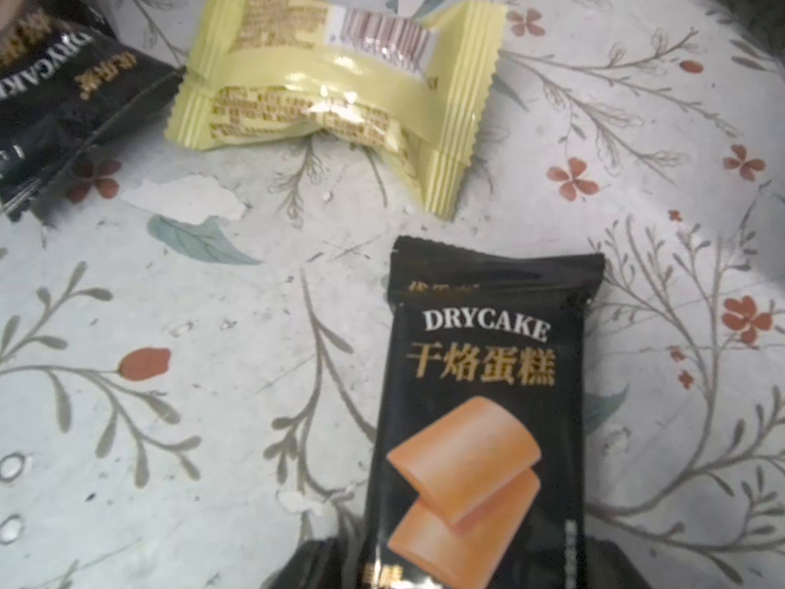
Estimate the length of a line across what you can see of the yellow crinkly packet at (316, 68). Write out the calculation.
Actual span: about 7.8 cm
Opposite edges: (198, 35), (480, 114)
Apparent span = sqrt((480 - 198)^2 + (114 - 35)^2) = 293 px
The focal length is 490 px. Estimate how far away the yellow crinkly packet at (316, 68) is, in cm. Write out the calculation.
Depth = focal length * actual span / apparent span = 490 * 7.8 / 293 = 13.0 cm
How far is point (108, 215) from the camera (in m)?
0.130
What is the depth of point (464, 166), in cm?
13.3
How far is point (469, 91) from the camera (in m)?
0.131
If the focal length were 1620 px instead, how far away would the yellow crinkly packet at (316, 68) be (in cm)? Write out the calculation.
Depth = focal length * actual span / apparent span = 1620 * 7.8 / 293 = 43.1 cm
